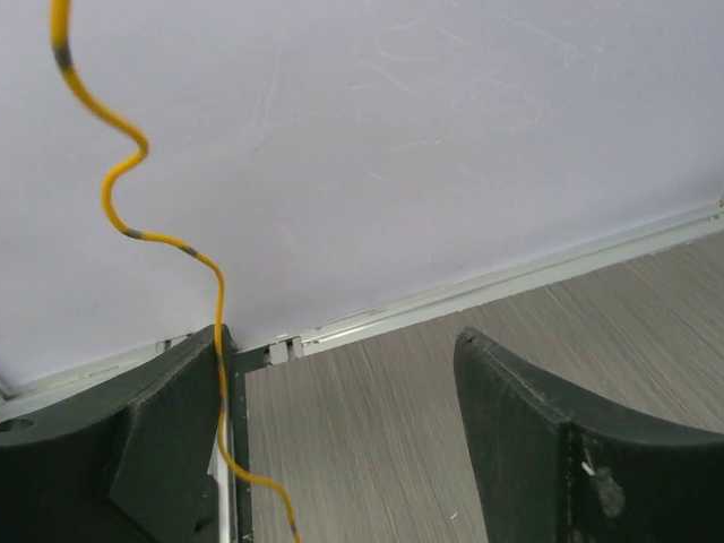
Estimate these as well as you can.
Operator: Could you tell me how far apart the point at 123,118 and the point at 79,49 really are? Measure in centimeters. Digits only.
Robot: 6.5
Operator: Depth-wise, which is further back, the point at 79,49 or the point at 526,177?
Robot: point at 526,177
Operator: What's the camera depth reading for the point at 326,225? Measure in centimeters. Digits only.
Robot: 57.6
